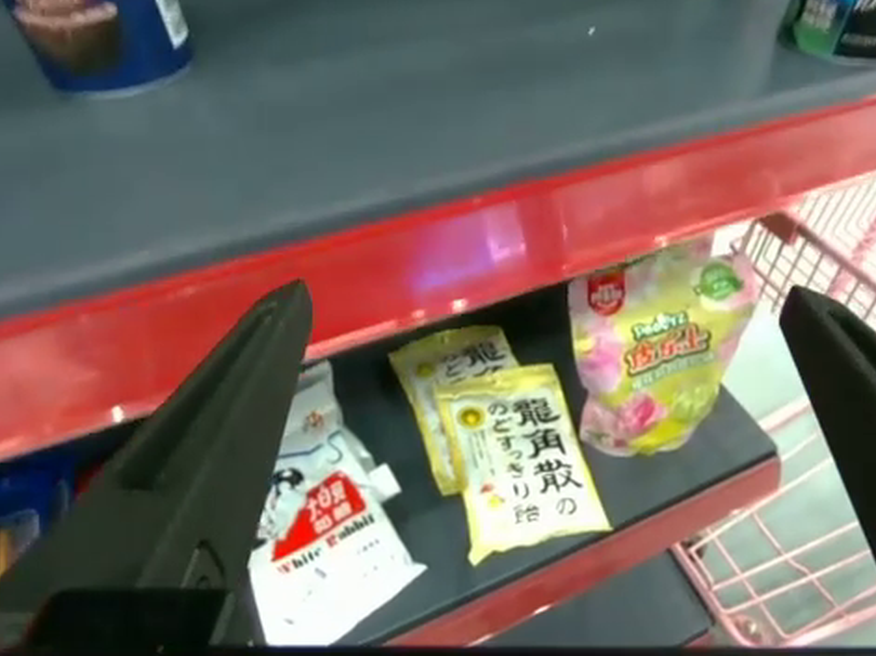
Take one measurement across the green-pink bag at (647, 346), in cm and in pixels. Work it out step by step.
Actual span ≈ 15.7 cm
Opposite edges: (574, 354), (739, 337)
Apparent span = √((739 − 574)² + (354 − 337)²) = 166 px
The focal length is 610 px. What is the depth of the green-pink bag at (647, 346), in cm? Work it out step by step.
Distance from the camera = focal length × actual span ÷ apparent span = 610 × 15.7 ÷ 166 = 57.7 cm
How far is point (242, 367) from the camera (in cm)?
10.1
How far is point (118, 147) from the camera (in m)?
0.250
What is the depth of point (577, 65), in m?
0.292
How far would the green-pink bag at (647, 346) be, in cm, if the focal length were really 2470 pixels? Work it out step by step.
Distance from the camera = focal length × actual span ÷ apparent span = 2470 × 15.7 ÷ 166 = 233.6 cm
